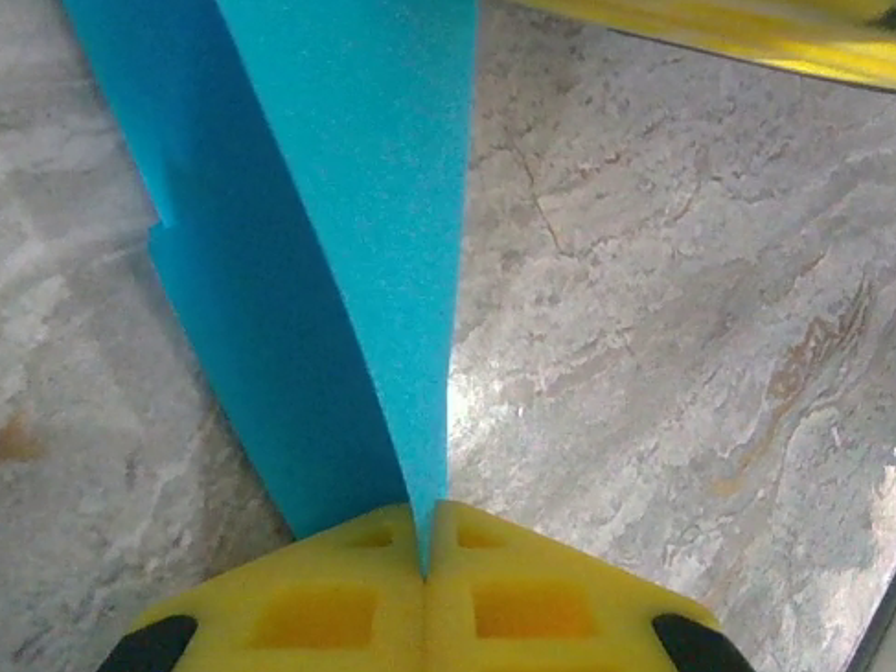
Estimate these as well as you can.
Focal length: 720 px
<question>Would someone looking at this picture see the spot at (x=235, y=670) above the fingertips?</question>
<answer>No.</answer>
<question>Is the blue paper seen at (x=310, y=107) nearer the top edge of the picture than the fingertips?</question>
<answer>Yes.</answer>
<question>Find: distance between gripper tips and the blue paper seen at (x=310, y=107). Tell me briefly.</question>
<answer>About 5.6 centimetres straight-line.</answer>
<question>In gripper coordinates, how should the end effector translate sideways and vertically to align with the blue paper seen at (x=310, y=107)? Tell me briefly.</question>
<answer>It's 1.2 centimetres left and 5.4 centimetres up.</answer>
